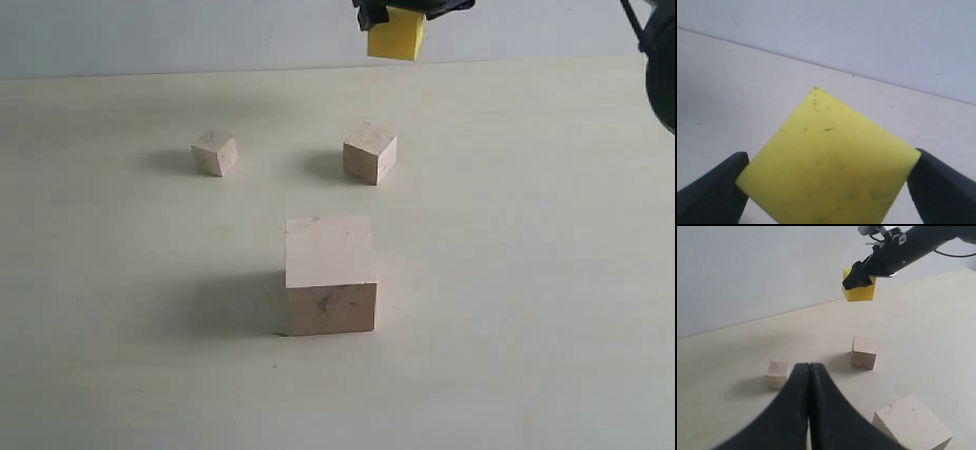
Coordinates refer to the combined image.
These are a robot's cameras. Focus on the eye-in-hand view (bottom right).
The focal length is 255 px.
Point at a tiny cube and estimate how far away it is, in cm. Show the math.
Position in the image: (777, 374)
Opposite edges: (778, 389), (779, 362)
Apparent size = √((779 − 778)² + (389 − 362)²) = 27 px
True size ≈ 5.5 cm
Distance = focal length × true size / apparent size = 255 × 5.5 / 27 = 51.9 cm
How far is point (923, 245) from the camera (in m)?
0.448
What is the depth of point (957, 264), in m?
0.959
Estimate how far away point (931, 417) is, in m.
0.393
